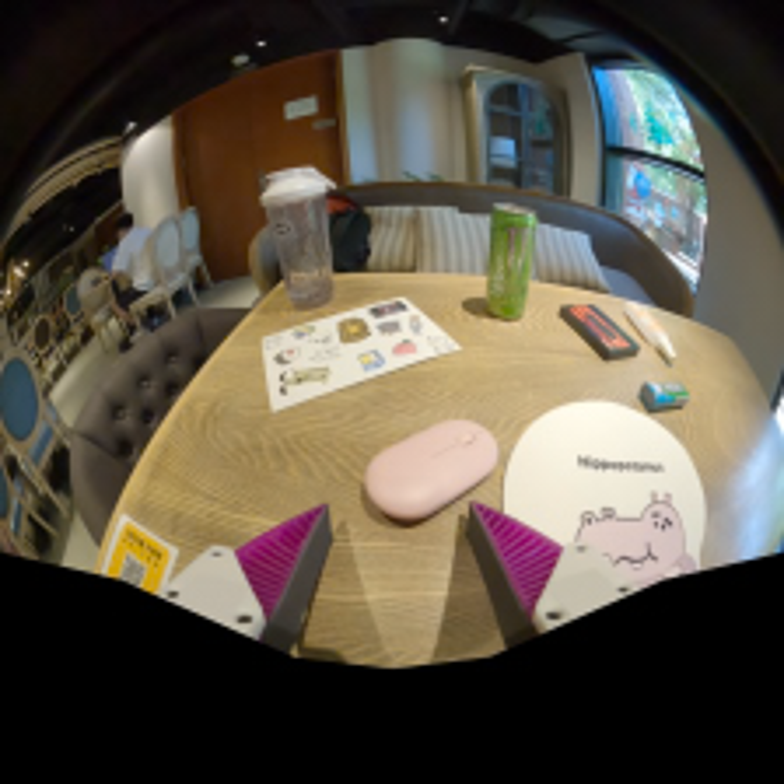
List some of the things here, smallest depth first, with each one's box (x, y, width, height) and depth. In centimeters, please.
- pink computer mouse: [364, 420, 133, 102], 20.1 cm
- green beverage can: [486, 203, 53, 115], 30.2 cm
- clear plastic tumbler: [262, 168, 74, 140], 32.3 cm
- white sticker sheet: [262, 298, 200, 115], 34.5 cm
- black red rectangular box: [560, 304, 80, 56], 35.1 cm
- striped cushion: [536, 224, 73, 70], 96.9 cm
- striped cushion: [416, 206, 74, 67], 105.1 cm
- black backpack: [329, 210, 42, 63], 113.2 cm
- striped cushion: [364, 206, 94, 67], 120.2 cm

